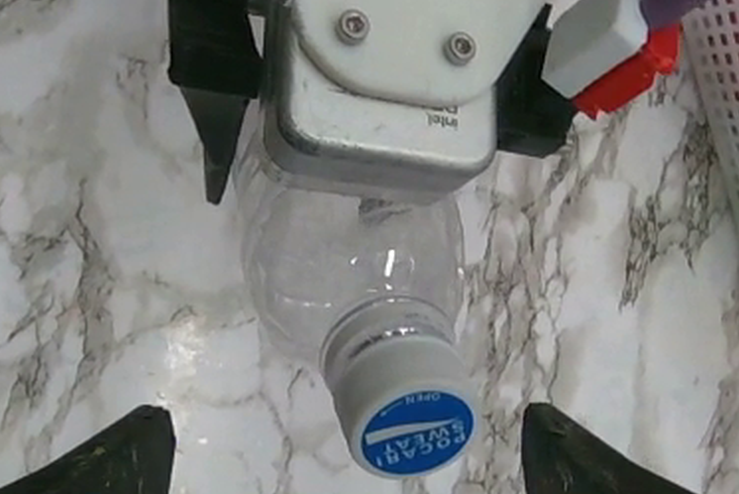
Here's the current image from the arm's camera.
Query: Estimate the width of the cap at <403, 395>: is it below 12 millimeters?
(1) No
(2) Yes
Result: (1)
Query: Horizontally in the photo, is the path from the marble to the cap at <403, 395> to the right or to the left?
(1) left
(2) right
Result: (2)
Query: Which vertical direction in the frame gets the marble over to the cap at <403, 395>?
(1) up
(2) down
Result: (2)
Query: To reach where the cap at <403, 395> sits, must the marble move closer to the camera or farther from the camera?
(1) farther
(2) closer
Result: (2)
